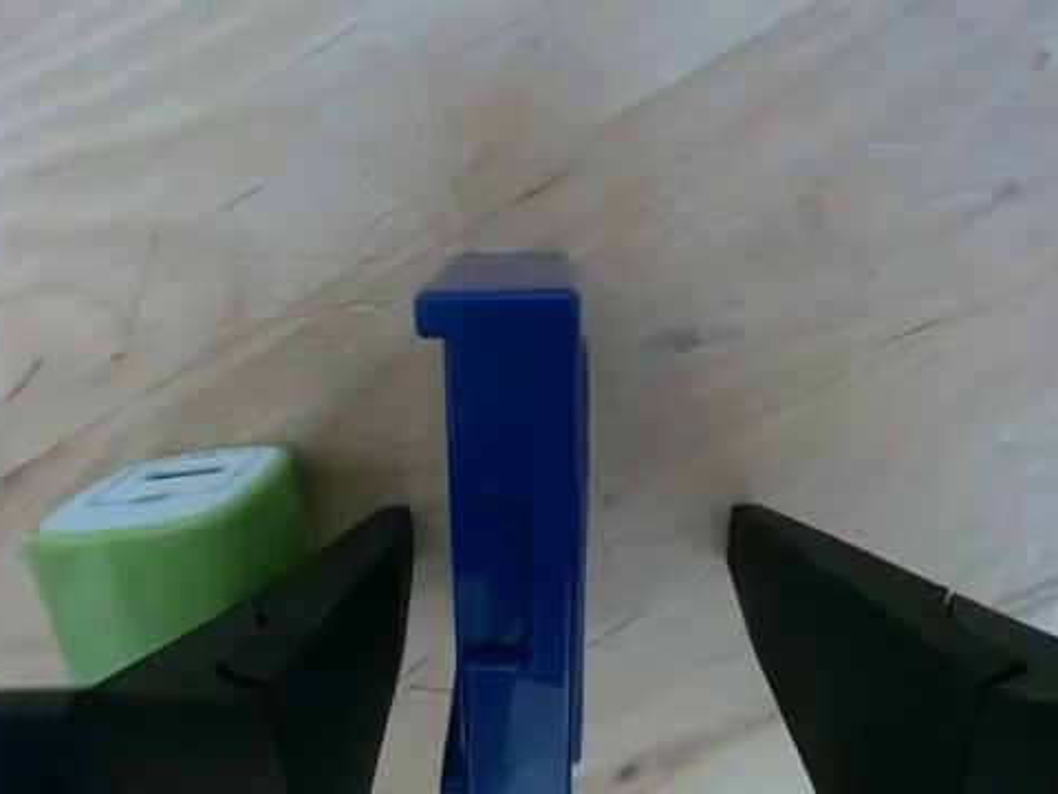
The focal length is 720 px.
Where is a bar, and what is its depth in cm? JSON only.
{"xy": [510, 508], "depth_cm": 8.0}
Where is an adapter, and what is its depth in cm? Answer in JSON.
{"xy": [170, 550], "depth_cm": 8.1}
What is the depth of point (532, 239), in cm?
10.6
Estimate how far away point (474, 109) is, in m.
0.100
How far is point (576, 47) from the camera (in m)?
0.097
